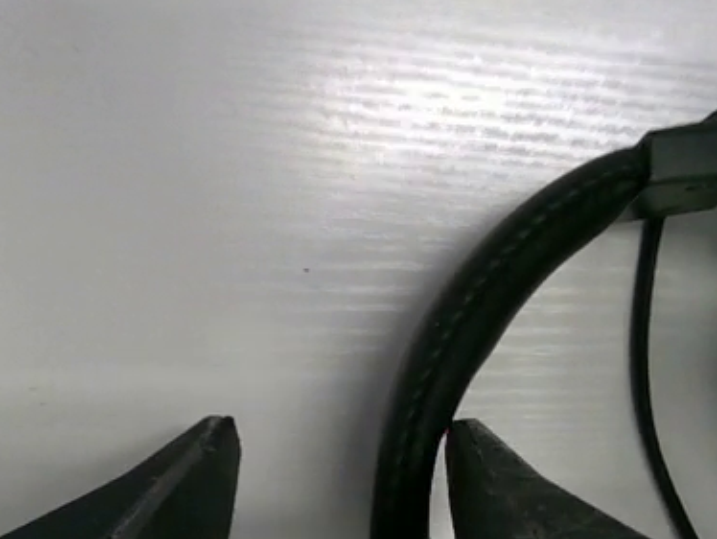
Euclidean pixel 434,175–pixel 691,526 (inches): 4.0
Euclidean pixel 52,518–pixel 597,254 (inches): 5.0
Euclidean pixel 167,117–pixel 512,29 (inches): 3.0
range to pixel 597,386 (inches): 6.7
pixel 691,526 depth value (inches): 6.7
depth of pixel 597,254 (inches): 6.8
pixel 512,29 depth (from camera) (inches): 6.7
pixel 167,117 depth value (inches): 6.3
